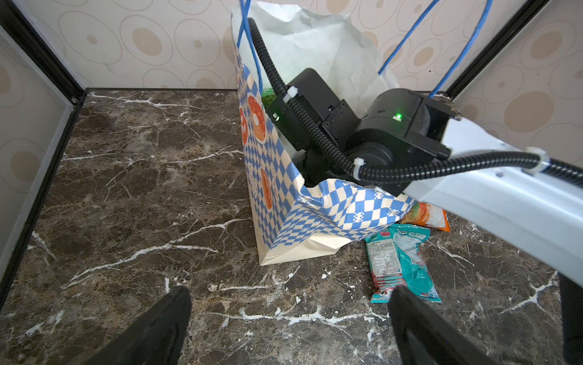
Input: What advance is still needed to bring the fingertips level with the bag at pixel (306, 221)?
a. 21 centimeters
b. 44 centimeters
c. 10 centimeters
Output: c. 10 centimeters
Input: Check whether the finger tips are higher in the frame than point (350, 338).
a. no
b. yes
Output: b. yes
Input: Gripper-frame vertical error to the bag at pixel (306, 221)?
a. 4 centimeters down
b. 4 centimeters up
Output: a. 4 centimeters down
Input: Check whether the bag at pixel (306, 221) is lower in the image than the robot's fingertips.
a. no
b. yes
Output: a. no
